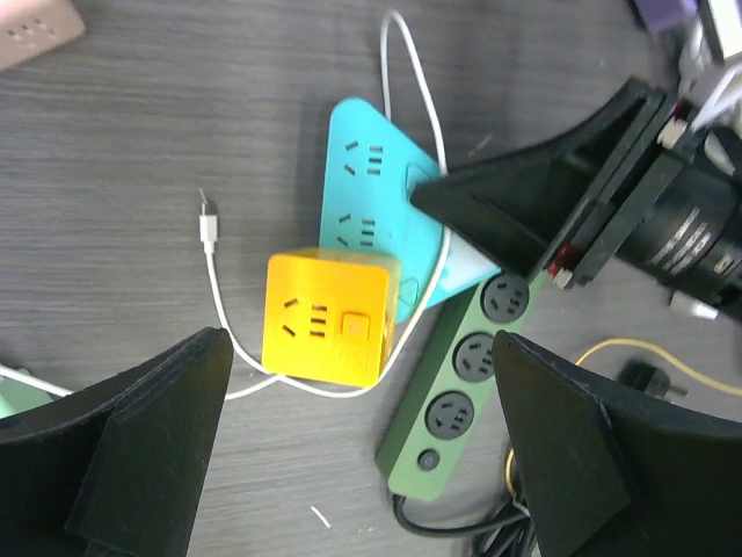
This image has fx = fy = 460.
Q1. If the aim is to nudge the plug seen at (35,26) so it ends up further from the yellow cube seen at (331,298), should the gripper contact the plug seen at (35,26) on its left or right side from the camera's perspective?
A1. right

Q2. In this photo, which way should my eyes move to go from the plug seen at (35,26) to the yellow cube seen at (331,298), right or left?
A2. right

